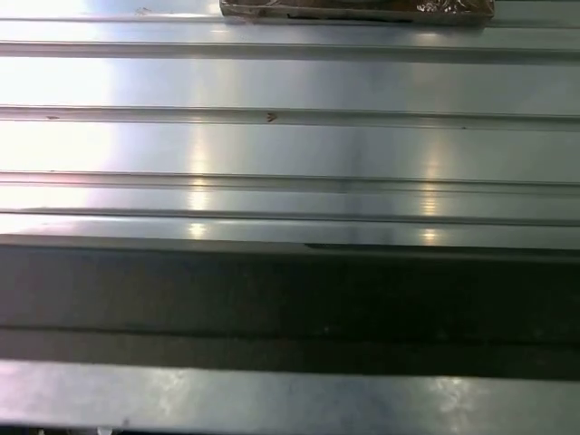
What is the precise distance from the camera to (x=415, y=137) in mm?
218

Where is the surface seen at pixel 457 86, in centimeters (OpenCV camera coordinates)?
(10.2, -8.1, 21.5)

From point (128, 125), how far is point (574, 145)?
27.3 cm

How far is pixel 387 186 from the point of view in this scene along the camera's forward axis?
0.221 metres

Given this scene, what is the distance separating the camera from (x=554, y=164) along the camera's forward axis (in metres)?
0.216

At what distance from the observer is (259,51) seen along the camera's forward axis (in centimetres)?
21.6

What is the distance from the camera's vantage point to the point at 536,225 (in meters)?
0.217

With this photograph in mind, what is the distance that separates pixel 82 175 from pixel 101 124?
0.034 m

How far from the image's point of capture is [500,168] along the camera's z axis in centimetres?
21.8

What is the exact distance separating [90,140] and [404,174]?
195 mm

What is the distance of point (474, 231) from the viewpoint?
0.217 metres

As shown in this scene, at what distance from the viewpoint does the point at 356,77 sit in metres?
0.216

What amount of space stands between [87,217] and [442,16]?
247mm

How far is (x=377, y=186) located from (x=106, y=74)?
0.180 metres

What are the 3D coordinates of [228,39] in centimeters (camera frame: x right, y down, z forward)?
(-3.6, -11.0, 21.6)

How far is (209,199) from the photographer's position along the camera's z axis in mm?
224

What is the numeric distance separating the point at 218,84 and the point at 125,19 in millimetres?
70

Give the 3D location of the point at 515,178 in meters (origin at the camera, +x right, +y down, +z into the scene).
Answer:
(0.139, -0.027, 0.217)
